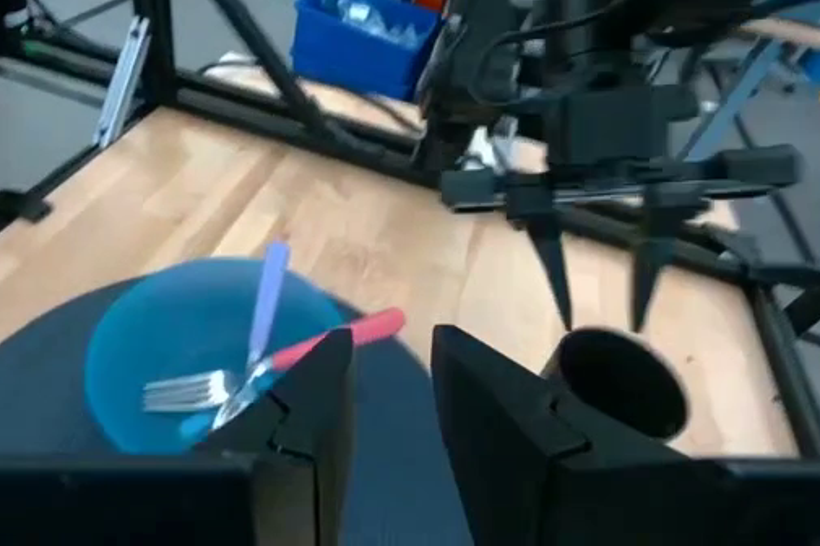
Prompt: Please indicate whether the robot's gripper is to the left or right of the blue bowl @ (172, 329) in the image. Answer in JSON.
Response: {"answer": "right"}

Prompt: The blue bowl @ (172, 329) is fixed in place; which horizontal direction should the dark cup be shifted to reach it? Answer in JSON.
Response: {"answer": "left"}

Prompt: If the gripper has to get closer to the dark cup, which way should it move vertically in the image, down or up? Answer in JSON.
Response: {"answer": "down"}

